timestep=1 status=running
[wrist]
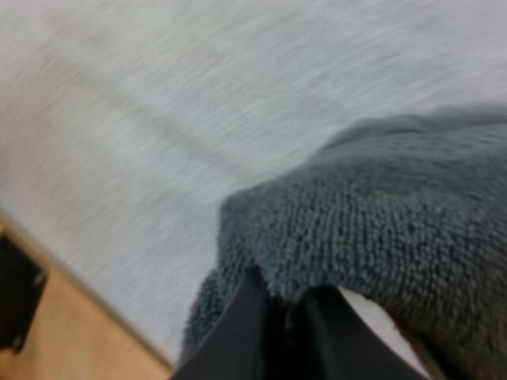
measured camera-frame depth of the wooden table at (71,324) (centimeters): 39.2
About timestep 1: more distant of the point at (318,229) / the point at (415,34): point at (415,34)
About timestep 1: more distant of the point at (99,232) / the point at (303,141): point at (99,232)
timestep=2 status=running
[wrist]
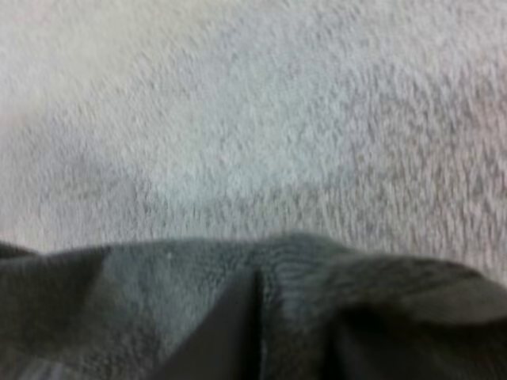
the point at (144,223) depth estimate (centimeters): 23.1
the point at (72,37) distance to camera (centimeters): 25.9
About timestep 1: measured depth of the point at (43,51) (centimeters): 42.4
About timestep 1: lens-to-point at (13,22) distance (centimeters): 44.8
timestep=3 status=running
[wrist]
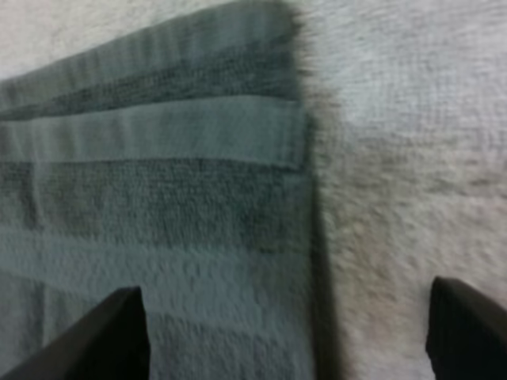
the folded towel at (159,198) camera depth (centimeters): 15.2
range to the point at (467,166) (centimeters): 11.3
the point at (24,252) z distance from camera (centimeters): 19.9
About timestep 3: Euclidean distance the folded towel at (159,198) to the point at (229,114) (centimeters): 3.8
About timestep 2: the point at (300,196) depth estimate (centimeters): 17.4
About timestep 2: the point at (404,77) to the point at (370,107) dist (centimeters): 1.4
